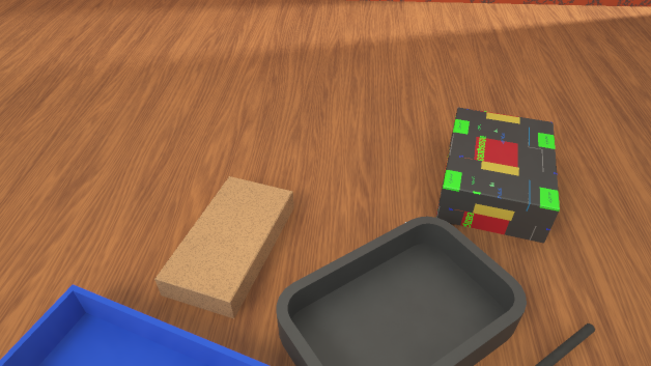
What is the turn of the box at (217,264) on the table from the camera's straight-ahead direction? 19 degrees
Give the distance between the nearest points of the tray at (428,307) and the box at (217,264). 3 cm
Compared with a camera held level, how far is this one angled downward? 43 degrees
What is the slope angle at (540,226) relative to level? 90 degrees
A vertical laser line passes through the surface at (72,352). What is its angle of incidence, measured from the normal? 0 degrees
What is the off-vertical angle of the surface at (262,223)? 90 degrees
